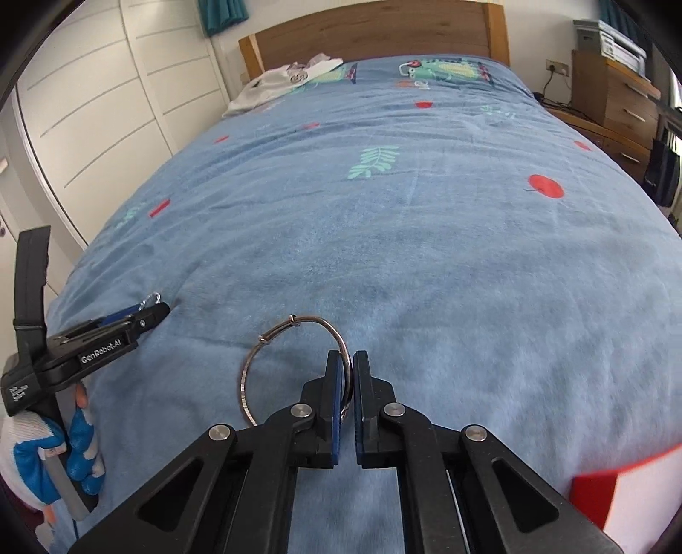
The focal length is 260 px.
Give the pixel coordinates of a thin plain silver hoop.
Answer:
(244, 379)

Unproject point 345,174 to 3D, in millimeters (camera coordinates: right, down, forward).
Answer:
(-2, -127, 269)

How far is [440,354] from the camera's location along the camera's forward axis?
128 millimetres

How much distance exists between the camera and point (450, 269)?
161 mm

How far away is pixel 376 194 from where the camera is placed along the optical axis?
232 millimetres

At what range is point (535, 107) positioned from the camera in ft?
1.635

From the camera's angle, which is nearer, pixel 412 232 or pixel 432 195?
pixel 412 232

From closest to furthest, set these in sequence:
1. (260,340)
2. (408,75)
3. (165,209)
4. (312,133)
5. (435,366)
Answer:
(435,366) < (260,340) < (165,209) < (312,133) < (408,75)

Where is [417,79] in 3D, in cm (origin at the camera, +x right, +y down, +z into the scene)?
(26.7, -80.0, 73.0)

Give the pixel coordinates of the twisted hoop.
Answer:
(150, 299)

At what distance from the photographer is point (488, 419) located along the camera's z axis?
10.1 centimetres

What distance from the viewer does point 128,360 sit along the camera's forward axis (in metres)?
0.164

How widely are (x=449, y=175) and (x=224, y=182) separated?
0.302m

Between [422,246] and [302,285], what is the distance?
87 mm

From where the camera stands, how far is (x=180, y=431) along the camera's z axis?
0.396 feet

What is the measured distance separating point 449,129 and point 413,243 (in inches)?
11.33

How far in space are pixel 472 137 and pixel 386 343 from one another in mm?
343

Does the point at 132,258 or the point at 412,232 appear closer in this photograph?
the point at 412,232

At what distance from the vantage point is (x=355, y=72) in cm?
84.3
